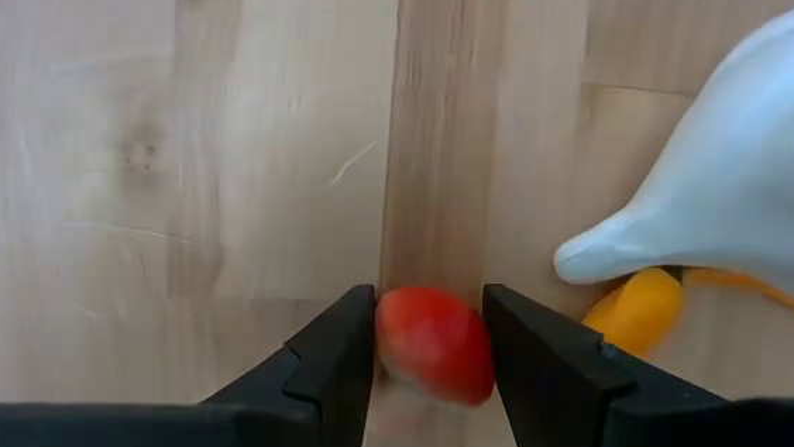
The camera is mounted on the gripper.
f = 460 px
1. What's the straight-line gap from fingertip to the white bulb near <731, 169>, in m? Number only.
0.07
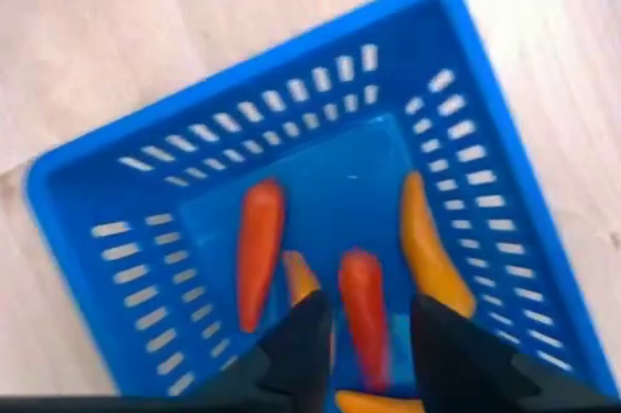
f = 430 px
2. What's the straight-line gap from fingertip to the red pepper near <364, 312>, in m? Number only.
0.03
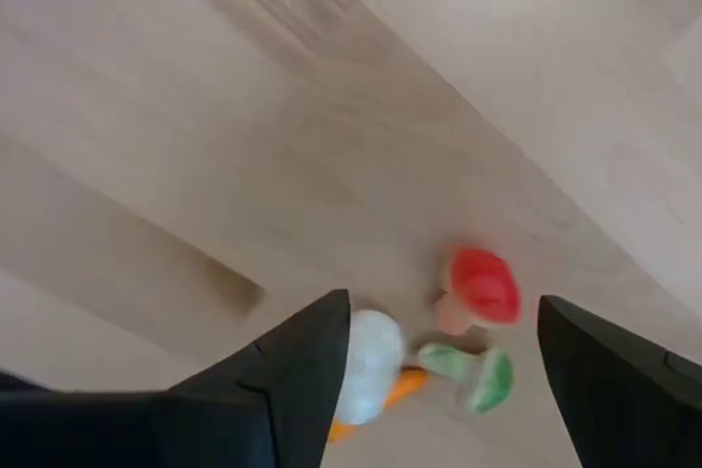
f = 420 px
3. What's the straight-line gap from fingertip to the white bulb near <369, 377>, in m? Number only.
0.05
